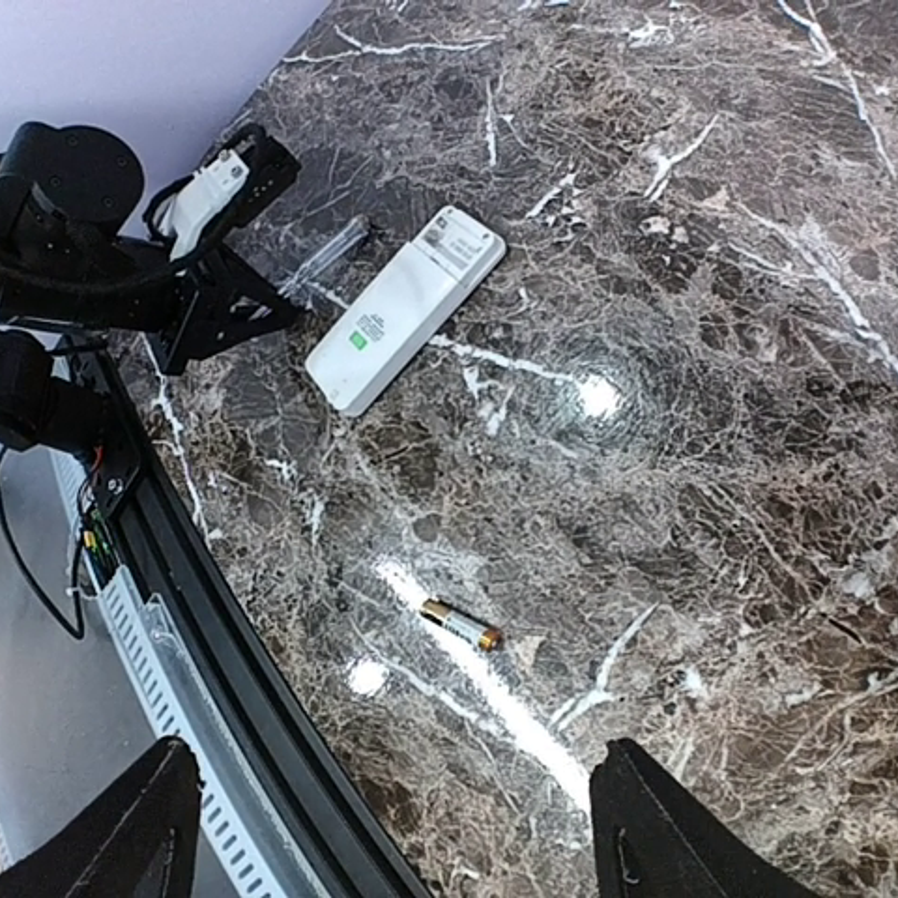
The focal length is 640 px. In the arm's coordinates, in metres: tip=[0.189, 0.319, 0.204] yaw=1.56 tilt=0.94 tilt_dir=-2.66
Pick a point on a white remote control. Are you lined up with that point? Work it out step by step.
White remote control: pixel (444, 262)
Where the gripper would land if it went straight down: (649, 699)
Gap right in the picture ≈ -0.085 m
Gap up in the picture ≈ 0.240 m
Picture right, in the arm's axes = (cos(yaw), sin(yaw)) = (cos(1.56), sin(1.56)) = (0.011, 1.000)
Picture up, in the arm's axes = (-sin(yaw), cos(yaw)) = (-1.000, 0.011)
Move = gap right × picture right + gap up × picture up = -0.085 × (0.011, 1.000) + 0.240 × (-1.000, 0.011) = (-0.241, -0.082) m
Target = tip + move = (0.189, 0.319) + (-0.241, -0.082) = (-0.052, 0.237) m
Length of the move = √((-0.241)² + (-0.082)²) = 0.255 m
Lined up (within 0.02 m)? 0.255 ≥ 0.02, so no
